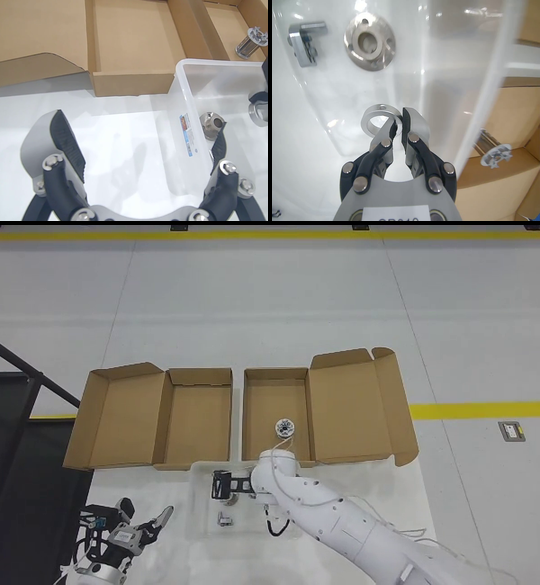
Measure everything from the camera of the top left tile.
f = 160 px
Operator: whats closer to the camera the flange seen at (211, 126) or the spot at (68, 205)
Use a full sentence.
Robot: Of the two, the flange seen at (211, 126) and the spot at (68, 205), the one nearest the camera is the spot at (68, 205).
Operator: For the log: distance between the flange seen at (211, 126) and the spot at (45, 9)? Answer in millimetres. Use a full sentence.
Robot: A straight line from the flange seen at (211, 126) to the spot at (45, 9) would be 367 mm long.
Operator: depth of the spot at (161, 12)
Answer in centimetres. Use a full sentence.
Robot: The range from the camera to the spot at (161, 12) is 41.4 cm.
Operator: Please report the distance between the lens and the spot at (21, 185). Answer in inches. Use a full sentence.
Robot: The distance between the lens and the spot at (21, 185) is 8.5 in.
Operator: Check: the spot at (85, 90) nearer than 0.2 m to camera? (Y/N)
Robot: N
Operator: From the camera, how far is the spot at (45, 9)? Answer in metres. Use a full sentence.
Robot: The distance from the camera to the spot at (45, 9) is 0.284 m.
